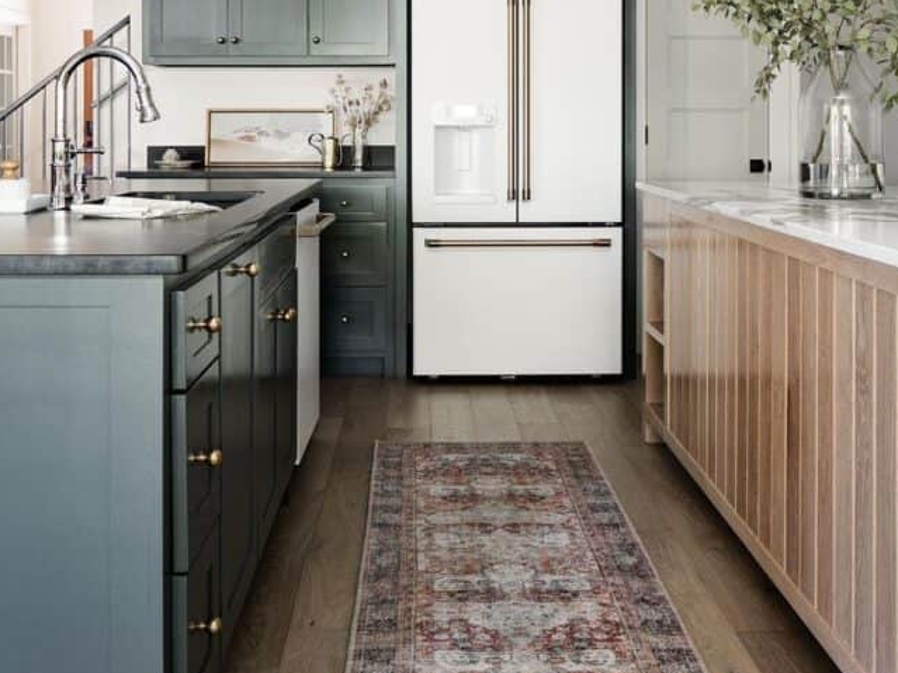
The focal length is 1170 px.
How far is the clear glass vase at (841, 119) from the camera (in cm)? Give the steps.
Edges: (842, 52), (841, 200)
True size ~ 38.8 cm
Apparent size = sqrt((842 - 841)**2 + (200 - 52)**2) = 148 px
Distance from the camera = focal length * true size / apparent size = 1170 * 38.8 / 148 = 306.7 cm
